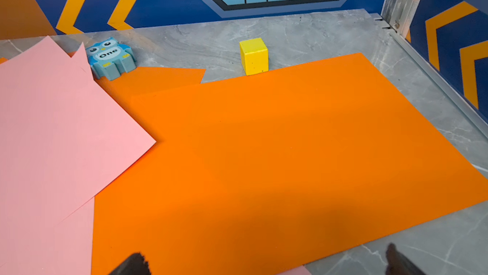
How far do you reckon the blue owl toy @ column 110, row 57 is from the small yellow cube @ column 254, row 55 in cm? Roughly is fine.
19 centimetres
Measure the width of the small yellow cube from the image. Answer in cm. Roughly is fine.
3 centimetres
